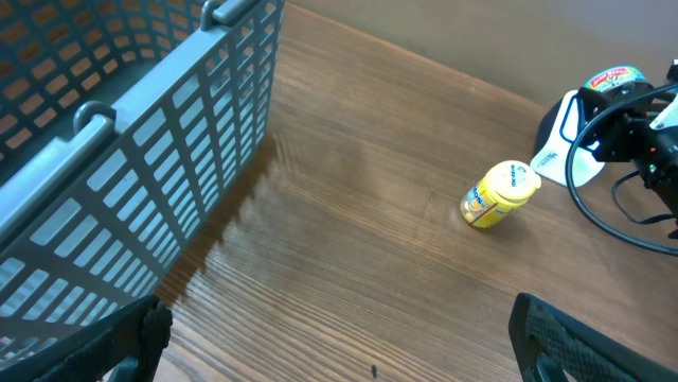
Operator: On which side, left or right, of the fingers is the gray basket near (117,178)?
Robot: left
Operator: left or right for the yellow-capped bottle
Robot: right
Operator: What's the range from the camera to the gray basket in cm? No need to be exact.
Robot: 21 centimeters
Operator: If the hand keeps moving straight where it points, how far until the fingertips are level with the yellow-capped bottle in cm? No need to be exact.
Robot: 29 centimeters
